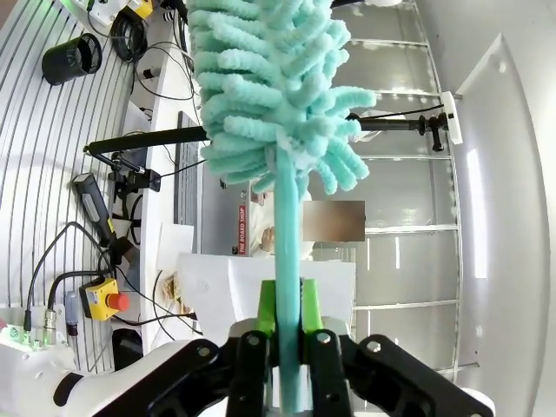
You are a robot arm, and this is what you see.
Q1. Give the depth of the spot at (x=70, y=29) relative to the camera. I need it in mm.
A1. The spot at (x=70, y=29) sits about 463 millimetres away.

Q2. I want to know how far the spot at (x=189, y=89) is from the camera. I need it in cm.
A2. 91.7 centimetres from the camera.

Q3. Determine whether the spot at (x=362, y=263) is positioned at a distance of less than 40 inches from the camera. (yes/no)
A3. no

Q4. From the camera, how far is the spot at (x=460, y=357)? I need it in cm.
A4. 212.0 centimetres.

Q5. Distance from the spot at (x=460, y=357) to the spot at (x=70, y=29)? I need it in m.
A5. 2.949 metres or so.

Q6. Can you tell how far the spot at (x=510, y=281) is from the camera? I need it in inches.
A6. The depth is 68.1 inches.

